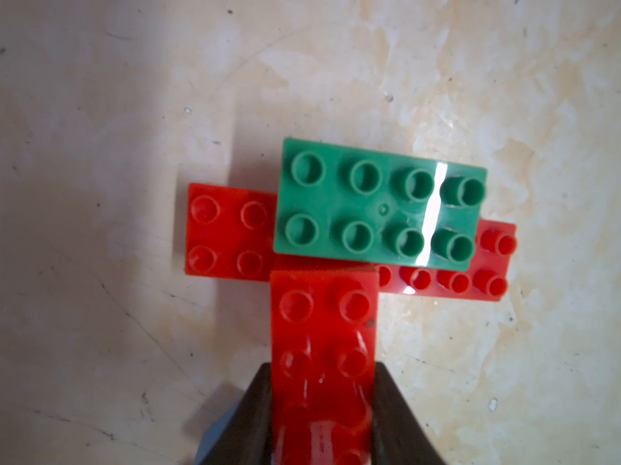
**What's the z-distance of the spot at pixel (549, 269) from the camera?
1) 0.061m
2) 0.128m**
2) 0.128m

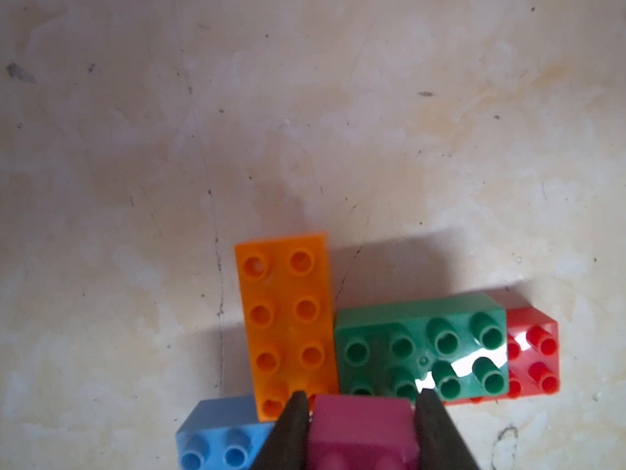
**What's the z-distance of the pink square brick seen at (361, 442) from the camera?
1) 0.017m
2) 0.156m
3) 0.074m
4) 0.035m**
3) 0.074m

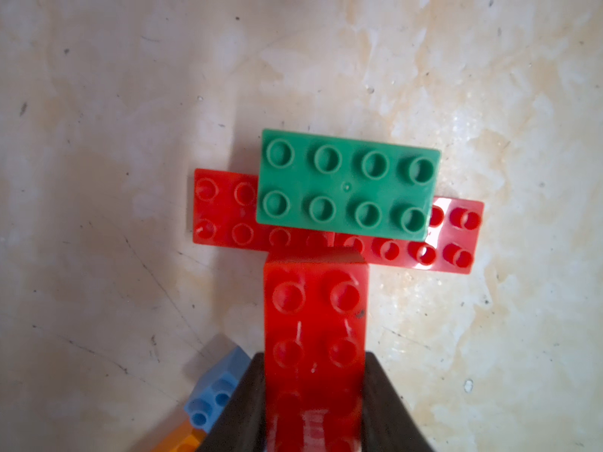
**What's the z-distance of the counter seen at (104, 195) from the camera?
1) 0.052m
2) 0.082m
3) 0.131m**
3) 0.131m

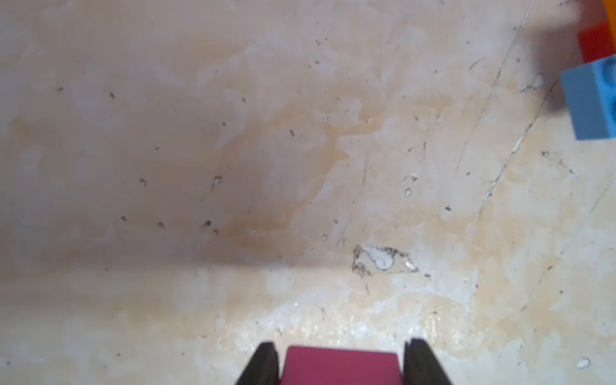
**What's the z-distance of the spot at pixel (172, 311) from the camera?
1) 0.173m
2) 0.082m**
1) 0.173m

